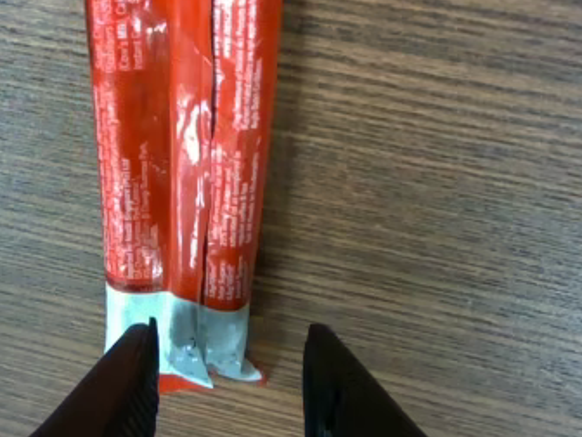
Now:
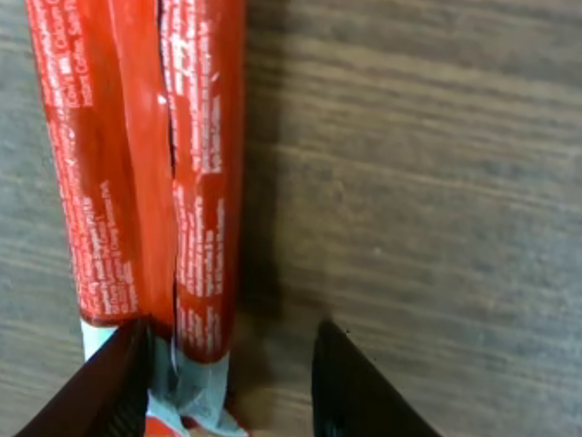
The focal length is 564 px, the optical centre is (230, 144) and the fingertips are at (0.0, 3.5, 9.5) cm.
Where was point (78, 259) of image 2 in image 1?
[109, 220]
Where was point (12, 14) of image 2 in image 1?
[56, 17]
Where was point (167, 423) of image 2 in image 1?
[189, 378]
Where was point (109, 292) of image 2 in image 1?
[135, 255]
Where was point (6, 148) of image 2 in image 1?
[45, 137]
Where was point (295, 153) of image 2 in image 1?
[304, 138]
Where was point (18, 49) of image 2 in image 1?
[59, 48]
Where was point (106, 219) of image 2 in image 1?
[140, 180]
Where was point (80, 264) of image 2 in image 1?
[110, 225]
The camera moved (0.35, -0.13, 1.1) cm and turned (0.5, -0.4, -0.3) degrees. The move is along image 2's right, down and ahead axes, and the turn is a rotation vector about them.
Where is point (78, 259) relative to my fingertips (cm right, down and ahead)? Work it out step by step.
In image 1: (109, 220)
Lens distortion: small
Corrected for the turn = (109, 220) rotated by (-0.5, 0.4, 0.3) degrees = (113, 224)
Disparity in x = 113 - 78 = 35 px
Pixels from centre = 113 - 230 = -117 px
Depth = (focal length * move right - pixels from centre * move ahead) / disparity = (564 * 0.35 - (-117) * 1.1) / 35 = (197.4 - (-128.7)) / 35 = 326.1 / 35 = 9.3 cm
Right of the camera = (x - centre x) * depth / focal length = (78 - 230) * 9.3 / 564 = -2.5 cm
Down from the camera = (y - centre y) * depth / focal length = (259 - 144) * 9.3 / 564 = 1.9 cm
Offset = (right, down, depth) - fingertips = (-2.5, 1.9, 9.3) - (0.0, 3.5, 9.5) = (-2.5, -1.6, -0.2) cm
Between the fingers? maybe
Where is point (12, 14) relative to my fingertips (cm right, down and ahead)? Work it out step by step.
In image 1: (56, 17)
Lens distortion: small
Corrected for the turn = (56, 17) rotated by (-0.5, 0.4, 0.3) degrees = (61, 22)
Disparity in x = 61 - 12 = 49 px
Pixels from centre = 61 - 230 = -169 px
Depth = (focal length * move right - pixels from centre * move ahead) / disparity = (564 * 0.35 - (-169) * 1.1) / 49 = (197.4 - (-185.9)) / 49 = 383.3 / 49 = 7.8 cm
Right of the camera = (x - centre x) * depth / focal length = (12 - 230) * 7.8 / 564 = -3.0 cm
Down from the camera = (y - centre y) * depth / focal length = (14 - 144) * 7.8 / 564 = -1.8 cm
Offset = (right, down, depth) - fingertips = (-3.0, -1.8, 7.8) - (0.0, 3.5, 9.5) = (-3.0, -5.3, -1.7) cm
Between the fingers? no
